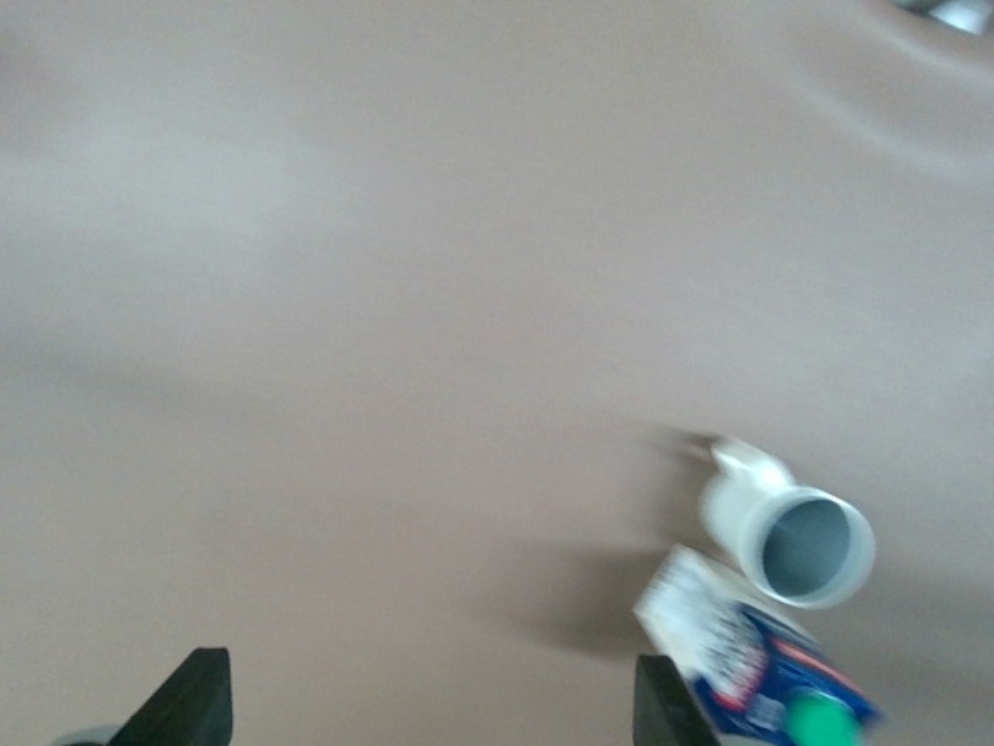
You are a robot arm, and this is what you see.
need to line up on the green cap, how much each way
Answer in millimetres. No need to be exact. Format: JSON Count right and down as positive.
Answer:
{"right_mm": 210, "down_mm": 128}
